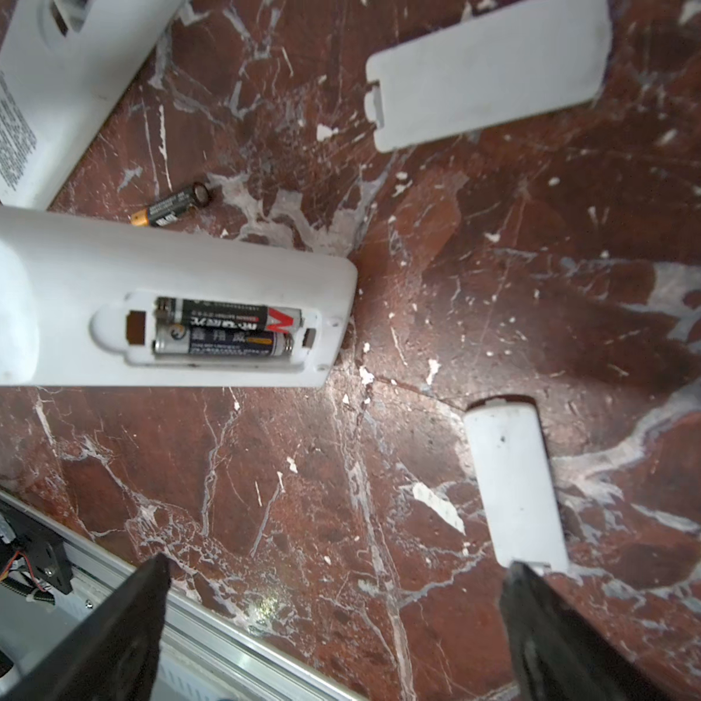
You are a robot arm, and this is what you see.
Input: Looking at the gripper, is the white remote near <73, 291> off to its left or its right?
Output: Left.
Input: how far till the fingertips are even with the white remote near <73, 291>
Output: Around 41 millimeters.
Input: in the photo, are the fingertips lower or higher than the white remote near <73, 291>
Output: Lower.
